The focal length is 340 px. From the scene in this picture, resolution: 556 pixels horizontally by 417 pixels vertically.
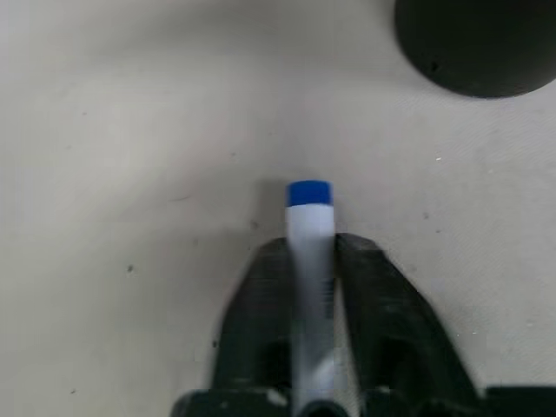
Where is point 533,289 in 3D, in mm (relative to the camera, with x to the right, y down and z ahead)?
(77, 24, 102)

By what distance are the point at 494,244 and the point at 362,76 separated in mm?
71

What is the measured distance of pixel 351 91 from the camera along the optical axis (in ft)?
0.397

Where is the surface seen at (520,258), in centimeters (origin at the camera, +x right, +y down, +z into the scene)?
(7.5, 1.5, 10.4)

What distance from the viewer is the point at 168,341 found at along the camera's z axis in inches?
4.36

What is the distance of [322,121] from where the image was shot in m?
0.120

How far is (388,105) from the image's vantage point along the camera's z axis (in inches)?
4.67

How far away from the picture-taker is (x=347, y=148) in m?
0.117

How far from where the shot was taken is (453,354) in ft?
0.206

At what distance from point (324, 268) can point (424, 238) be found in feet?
0.123

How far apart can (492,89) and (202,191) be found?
10.3cm

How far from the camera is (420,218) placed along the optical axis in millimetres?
110

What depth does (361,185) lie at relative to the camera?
4.49 inches

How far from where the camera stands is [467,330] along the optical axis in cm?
10.2

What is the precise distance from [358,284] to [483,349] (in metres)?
0.057

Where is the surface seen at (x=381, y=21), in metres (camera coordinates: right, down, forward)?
(0.038, -0.069, 0.125)

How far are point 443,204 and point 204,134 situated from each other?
0.085 metres

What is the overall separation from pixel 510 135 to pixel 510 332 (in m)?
0.063
